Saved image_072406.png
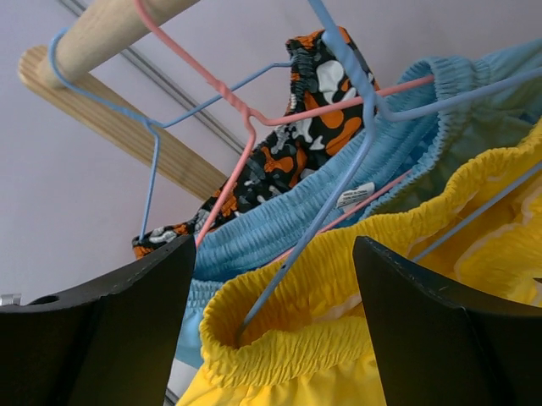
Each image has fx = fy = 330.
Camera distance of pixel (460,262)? It's roughly 0.245 metres from the lens.
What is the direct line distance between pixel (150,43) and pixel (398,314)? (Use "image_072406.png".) They're about 0.820 metres apart.
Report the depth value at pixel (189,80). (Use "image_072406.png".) 0.808 metres or so.
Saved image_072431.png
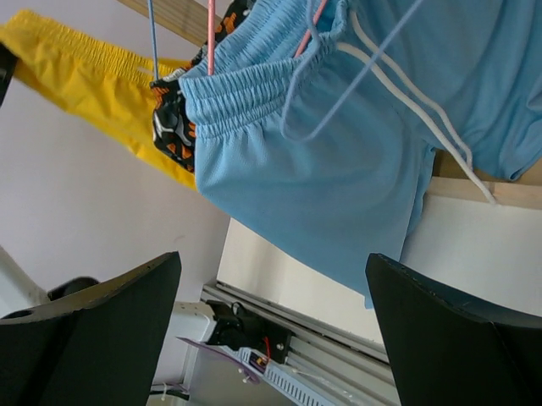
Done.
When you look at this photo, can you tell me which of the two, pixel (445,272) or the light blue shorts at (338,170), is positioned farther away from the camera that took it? Pixel (445,272), by depth.
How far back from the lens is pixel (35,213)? It's roughly 0.746 metres from the lens.
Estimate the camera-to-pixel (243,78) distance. The camera is 0.227 metres from pixel (243,78).
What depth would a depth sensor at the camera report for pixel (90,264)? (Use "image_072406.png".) Estimated at 0.796 metres.
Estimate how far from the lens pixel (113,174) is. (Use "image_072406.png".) Looks like 0.821 metres.
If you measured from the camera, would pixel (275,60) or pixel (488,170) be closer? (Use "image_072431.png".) It's pixel (275,60).
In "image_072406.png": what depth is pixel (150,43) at Looks like 0.730 metres.
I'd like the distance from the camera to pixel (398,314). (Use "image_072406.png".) About 0.095 metres from the camera.
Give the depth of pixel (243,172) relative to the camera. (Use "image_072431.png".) Pixel (243,172) sits about 0.255 metres away.
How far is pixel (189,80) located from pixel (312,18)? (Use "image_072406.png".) About 0.403 metres apart.
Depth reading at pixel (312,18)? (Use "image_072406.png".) I'd estimate 0.511 metres.
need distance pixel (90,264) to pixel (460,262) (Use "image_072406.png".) Best guess: 0.815 metres.
